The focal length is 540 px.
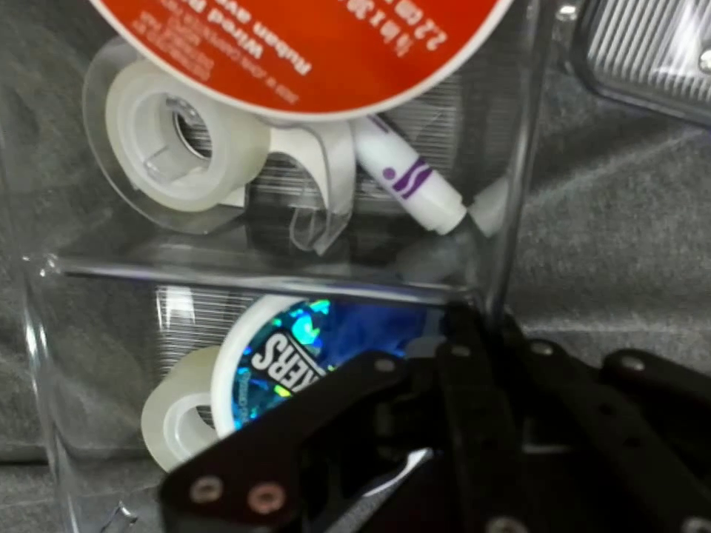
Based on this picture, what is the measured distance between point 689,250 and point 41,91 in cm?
23.8

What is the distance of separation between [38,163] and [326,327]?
112mm

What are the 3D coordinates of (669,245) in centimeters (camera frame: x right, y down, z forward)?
(12.2, -0.8, 20.7)

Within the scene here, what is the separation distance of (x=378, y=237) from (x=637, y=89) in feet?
0.34

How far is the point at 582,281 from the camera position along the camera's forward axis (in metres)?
0.21

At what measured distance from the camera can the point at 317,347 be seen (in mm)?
166

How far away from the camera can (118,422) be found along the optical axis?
0.23 meters

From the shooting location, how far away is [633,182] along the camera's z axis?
0.649 ft

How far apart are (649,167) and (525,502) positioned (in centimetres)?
16.5

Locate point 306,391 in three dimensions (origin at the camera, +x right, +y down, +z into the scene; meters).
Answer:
(-0.010, 0.025, 0.111)

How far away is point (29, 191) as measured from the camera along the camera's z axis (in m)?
0.19

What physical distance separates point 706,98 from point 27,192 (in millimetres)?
238

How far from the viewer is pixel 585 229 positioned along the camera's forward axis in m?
0.20

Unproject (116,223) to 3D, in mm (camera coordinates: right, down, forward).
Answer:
(-84, -15, 194)

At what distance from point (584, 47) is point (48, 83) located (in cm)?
17.4

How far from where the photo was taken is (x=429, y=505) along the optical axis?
0.271ft

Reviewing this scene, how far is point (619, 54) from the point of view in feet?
0.58

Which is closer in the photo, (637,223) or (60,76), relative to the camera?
(60,76)

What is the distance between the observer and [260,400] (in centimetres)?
16.7

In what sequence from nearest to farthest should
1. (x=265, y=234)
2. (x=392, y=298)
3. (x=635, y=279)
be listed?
(x=392, y=298) → (x=265, y=234) → (x=635, y=279)

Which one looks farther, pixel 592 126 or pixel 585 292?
pixel 585 292

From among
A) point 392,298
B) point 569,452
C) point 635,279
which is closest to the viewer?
point 569,452

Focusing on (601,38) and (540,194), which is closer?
(601,38)
